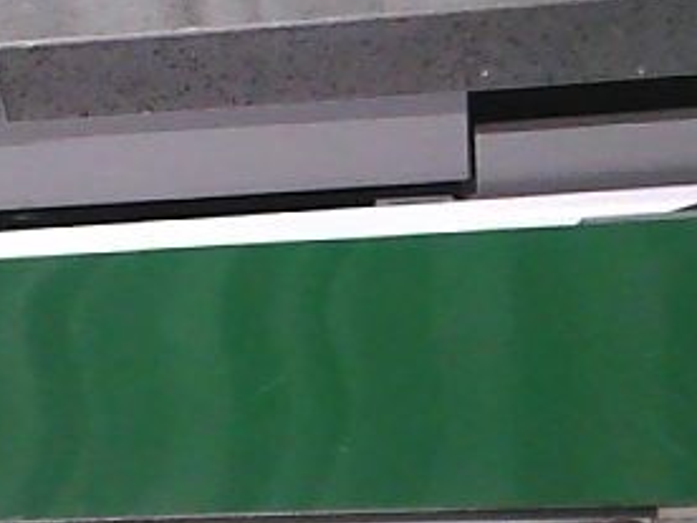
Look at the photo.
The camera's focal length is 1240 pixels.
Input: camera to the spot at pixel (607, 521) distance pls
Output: 28.5cm
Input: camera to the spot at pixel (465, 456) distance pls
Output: 30.8cm
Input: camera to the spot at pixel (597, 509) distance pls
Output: 28.7cm
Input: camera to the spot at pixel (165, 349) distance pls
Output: 36.7cm
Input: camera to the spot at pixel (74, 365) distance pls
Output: 36.2cm
